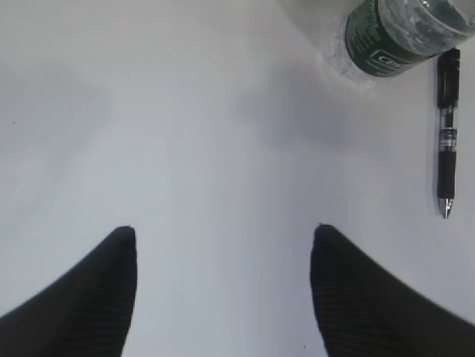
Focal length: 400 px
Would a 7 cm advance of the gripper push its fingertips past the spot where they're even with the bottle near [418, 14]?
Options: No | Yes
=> No
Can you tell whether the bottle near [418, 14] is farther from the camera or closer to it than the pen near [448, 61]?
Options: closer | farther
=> closer
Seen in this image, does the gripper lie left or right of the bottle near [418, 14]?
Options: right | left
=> left
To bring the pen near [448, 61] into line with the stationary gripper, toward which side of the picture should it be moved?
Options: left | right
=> left
